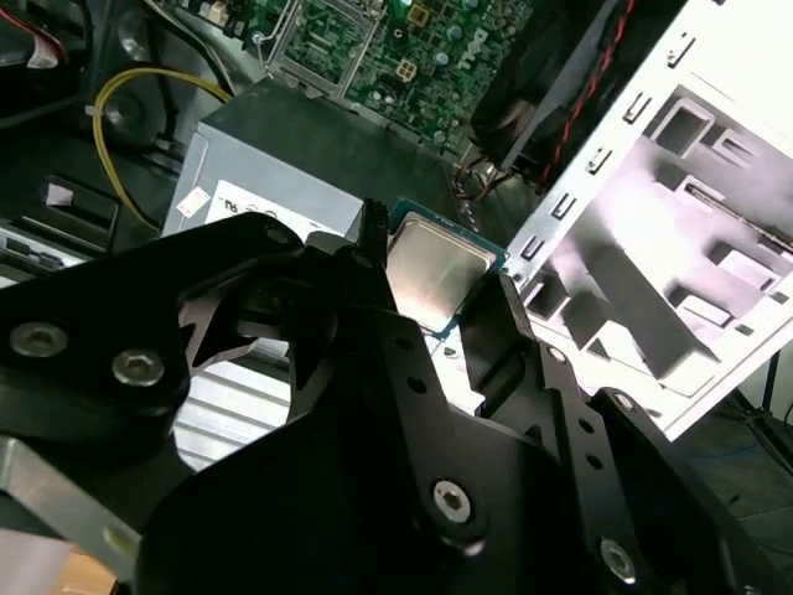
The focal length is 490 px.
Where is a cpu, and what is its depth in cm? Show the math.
Position in the image: (426, 267)
Opposite edges: (390, 237), (469, 293)
Size in pixels = √((469 - 390)² + (293 - 237)²) = 97 px
Physical size ≈ 3.1 cm
Distance from the camera = focal length × physical size / size in pixels = 490 × 3.1 / 97 = 15.7 cm
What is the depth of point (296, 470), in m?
0.067
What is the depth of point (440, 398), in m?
0.082
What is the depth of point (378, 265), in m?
0.120
